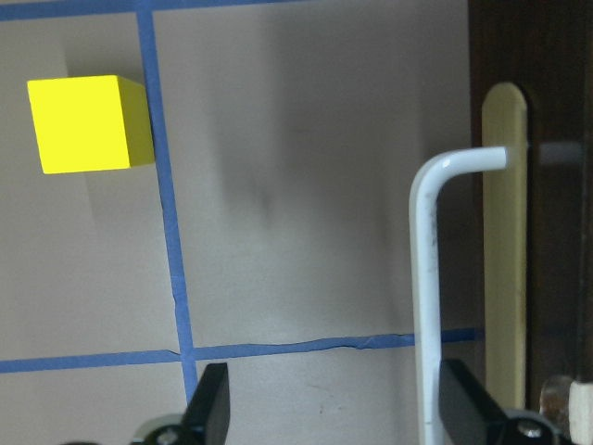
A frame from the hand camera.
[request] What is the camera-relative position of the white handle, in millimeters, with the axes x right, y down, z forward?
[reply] (50, -20, 145)
